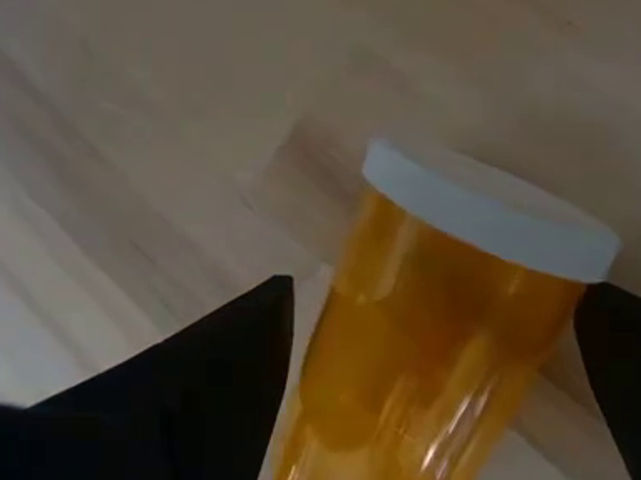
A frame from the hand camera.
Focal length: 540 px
Q1. How far would the fingers have to move in a straight line to touch the orange bottle at <435, 343>, in inches?
A1. The separation between the fingertips and the orange bottle at <435, 343> measures 1 inch.

